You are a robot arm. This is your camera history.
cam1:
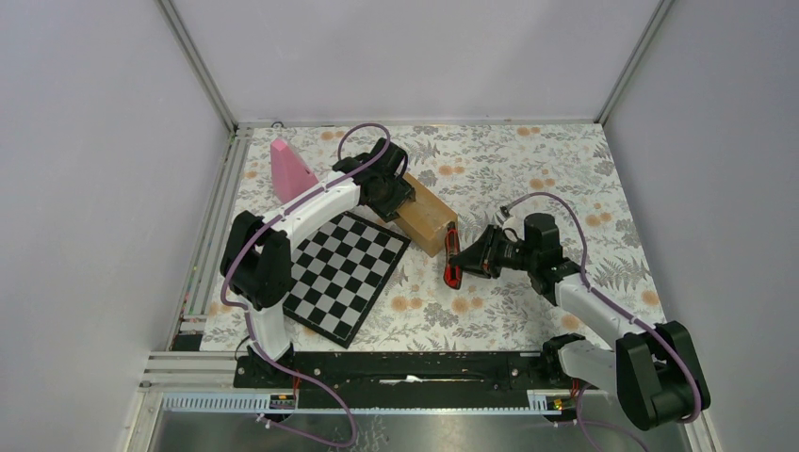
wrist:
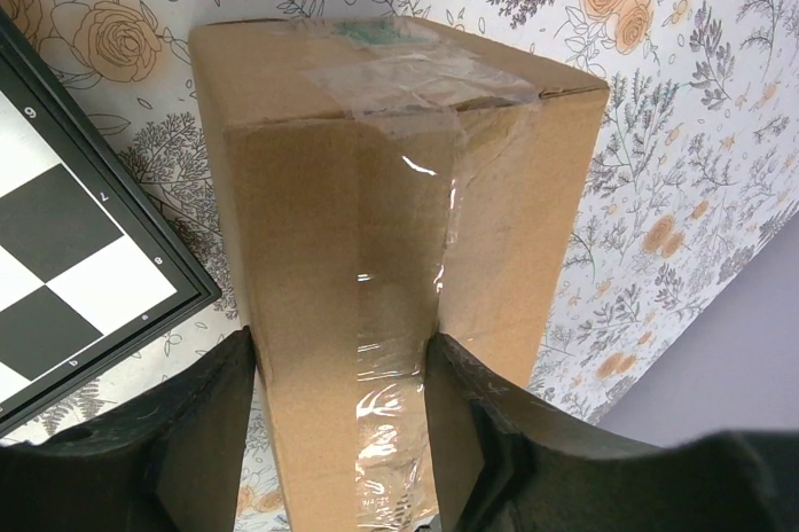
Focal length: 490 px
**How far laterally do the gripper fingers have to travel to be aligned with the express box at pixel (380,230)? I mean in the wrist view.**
Right by 9 mm.

